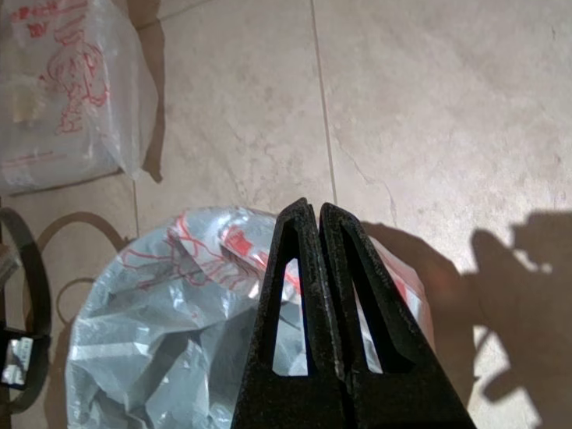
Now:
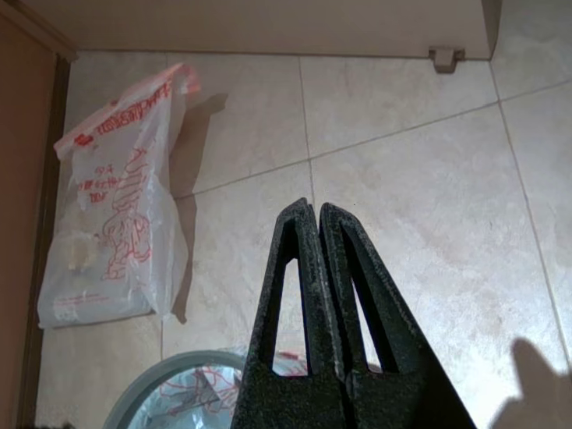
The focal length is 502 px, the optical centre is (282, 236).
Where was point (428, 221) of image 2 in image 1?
[467, 34]
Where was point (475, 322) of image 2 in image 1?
[525, 164]
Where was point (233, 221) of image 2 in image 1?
[211, 51]
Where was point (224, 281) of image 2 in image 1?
[205, 129]
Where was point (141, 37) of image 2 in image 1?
out of view
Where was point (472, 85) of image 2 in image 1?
out of view
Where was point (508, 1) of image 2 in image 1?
out of view
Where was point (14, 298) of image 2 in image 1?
out of view
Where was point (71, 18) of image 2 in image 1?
out of view
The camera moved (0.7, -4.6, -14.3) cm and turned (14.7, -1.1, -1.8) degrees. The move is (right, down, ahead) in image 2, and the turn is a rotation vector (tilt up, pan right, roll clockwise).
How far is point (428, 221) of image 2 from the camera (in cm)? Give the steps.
In image 1: (467, 34)
Lens distortion: small
Corrected for the turn = (467, 34) rotated by (-14.7, 1.1, 1.8) degrees = (470, 177)
Disparity in y = 177 - 221 = -44 px
Pixels from centre = 177 - 236 = -59 px
Depth = (focal length * move down - pixels from centre * move ahead) / disparity = (502 * (-4.6) - (-59) * (-14.3)) / (-44) = (-2309.2 - 843.7) / (-44) = -3152.9 / (-44) = 71.7 cm
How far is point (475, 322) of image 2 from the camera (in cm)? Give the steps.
In image 1: (525, 164)
Lens distortion: small
Corrected for the turn = (525, 164) rotated by (-14.7, 1.1, 1.8) degrees = (537, 301)
Disparity in x = 537 - 475 = 62 px
Pixels from centre = 537 - 282 = 255 px
Depth = (focal length * move right - pixels from centre * move ahead) / disparity = (502 * 0.7 - 255 * (-14.3)) / 62 = (351.4 - (-3646.5)) / 62 = 3997.9 / 62 = 64.5 cm
